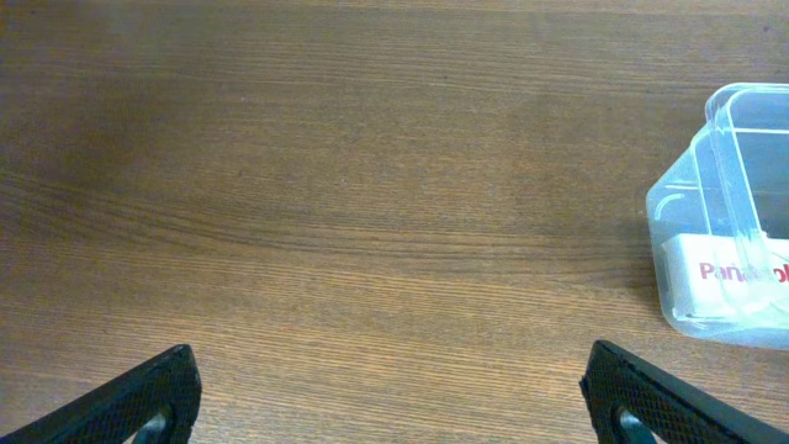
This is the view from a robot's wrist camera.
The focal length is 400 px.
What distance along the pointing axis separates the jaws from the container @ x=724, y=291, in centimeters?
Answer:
about 13.0 centimeters
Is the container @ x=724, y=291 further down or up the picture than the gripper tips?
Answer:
up
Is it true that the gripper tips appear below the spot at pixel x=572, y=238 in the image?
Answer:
yes
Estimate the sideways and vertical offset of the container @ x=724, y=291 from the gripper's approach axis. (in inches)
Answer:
8.0 inches right, 2.9 inches down
